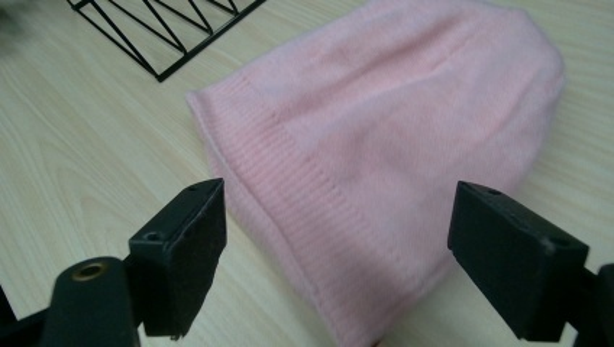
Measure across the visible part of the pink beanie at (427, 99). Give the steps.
Physical size ≈ 21.1 cm
Endpoints: (254, 241), (528, 18)
Size in pixels = √((528 - 254)² + (241 - 18)²) = 353 px
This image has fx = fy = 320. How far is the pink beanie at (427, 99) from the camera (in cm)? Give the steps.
Depth = focal length × physical size / size in pixels = 320 × 21.1 / 353 = 19.1 cm
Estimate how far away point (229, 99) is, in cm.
21.4
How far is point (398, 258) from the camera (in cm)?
14.9
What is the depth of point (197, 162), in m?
0.22
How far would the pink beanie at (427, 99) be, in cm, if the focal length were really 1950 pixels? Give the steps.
Depth = focal length × physical size / size in pixels = 1950 × 21.1 / 353 = 116.6 cm
